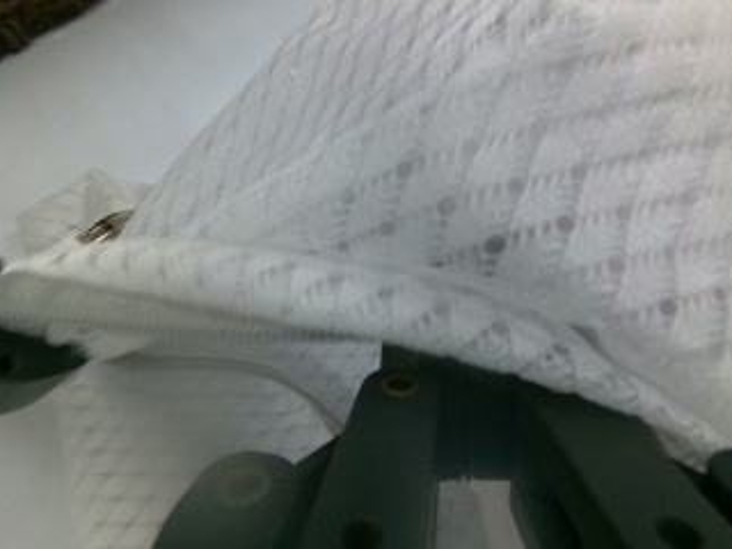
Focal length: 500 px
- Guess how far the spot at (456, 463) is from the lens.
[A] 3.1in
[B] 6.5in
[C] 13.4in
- A
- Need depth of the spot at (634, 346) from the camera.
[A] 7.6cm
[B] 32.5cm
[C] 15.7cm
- A
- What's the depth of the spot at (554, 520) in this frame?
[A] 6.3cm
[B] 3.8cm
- A
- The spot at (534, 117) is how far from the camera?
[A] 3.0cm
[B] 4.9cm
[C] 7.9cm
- C
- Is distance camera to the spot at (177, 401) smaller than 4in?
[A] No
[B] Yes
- A
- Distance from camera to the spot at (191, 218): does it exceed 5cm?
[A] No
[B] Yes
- B
